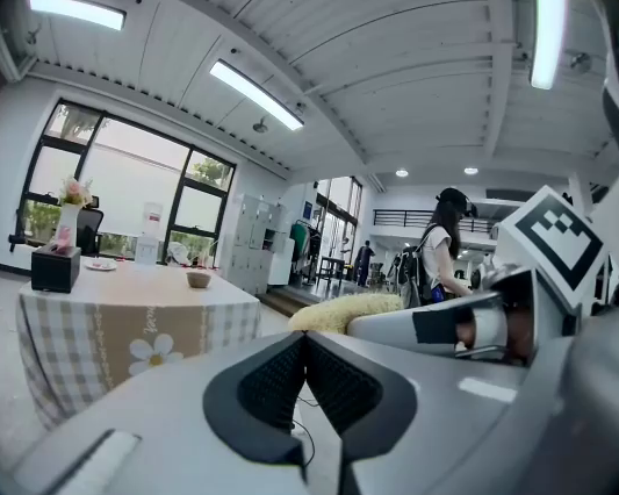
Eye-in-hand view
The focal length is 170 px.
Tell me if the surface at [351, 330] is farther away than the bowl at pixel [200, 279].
nope
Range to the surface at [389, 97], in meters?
roughly 1.529 meters
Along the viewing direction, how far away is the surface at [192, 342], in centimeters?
roughly 46.4 centimeters
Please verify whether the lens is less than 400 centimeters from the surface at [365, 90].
yep
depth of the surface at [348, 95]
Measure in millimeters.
roughly 1648 millimeters
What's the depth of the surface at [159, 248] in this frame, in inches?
roughly 93.5 inches
